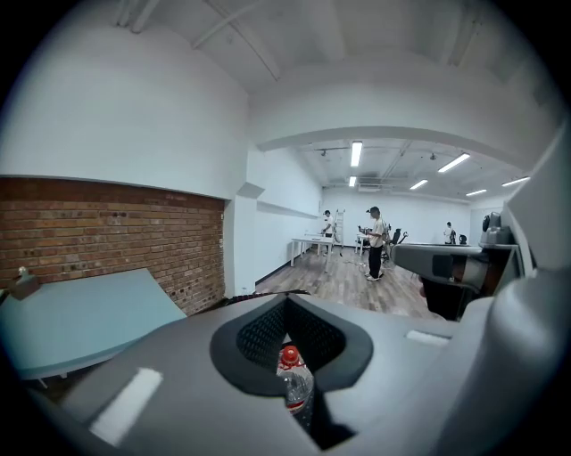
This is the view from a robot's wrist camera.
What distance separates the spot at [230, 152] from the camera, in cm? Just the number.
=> 136.8
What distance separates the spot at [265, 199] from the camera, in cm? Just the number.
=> 220.3
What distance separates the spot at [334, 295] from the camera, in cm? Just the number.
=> 199.3
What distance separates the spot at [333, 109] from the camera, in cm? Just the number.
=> 106.2
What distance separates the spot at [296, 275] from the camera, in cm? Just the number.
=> 278.6
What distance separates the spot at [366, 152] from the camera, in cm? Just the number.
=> 332.3
